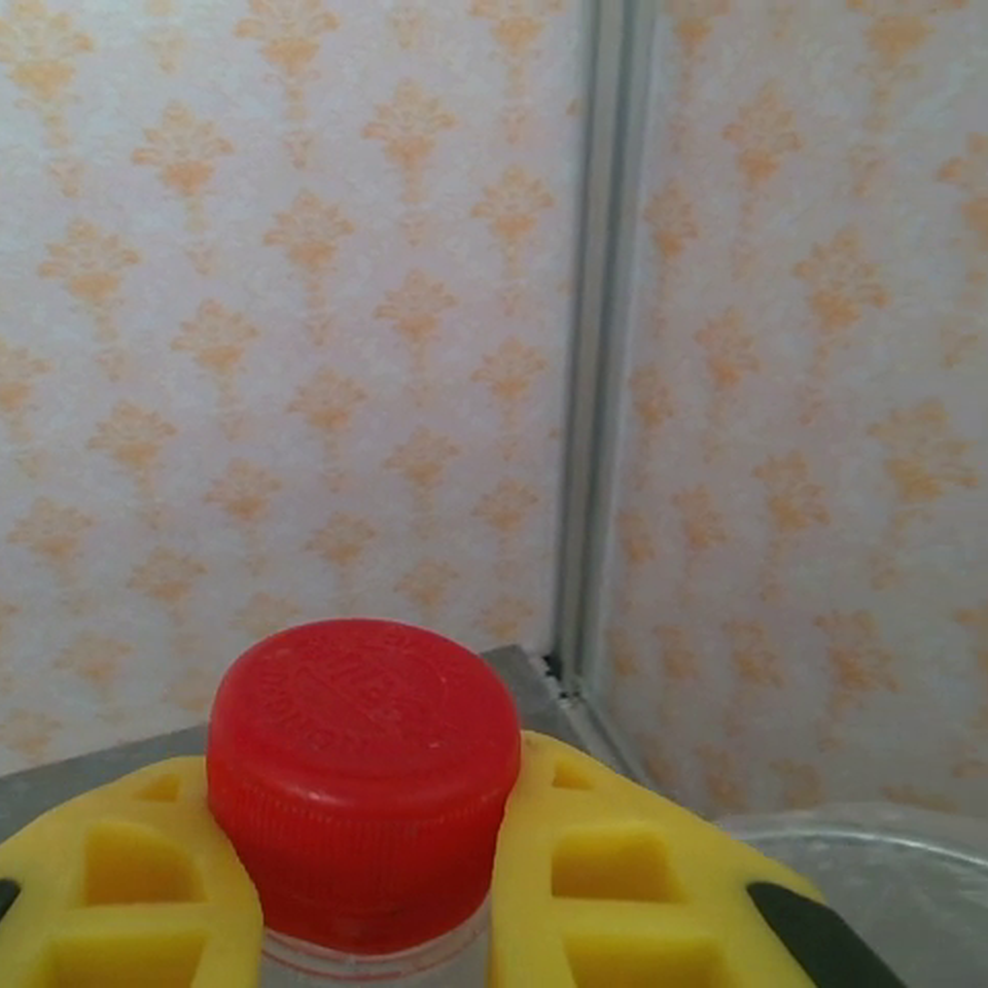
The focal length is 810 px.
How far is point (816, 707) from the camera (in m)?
0.47
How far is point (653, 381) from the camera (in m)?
0.57
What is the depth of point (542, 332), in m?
0.61
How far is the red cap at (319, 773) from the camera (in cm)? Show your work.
Physical size: about 2.8 cm
Endpoints: (209, 745), (500, 821)
Size in the image = sqrt((500 - 209)^2 + (821 - 745)^2) = 301 px
Distance = focal length * physical size / size in the image = 810 * 2.8 / 301 = 7.5 cm
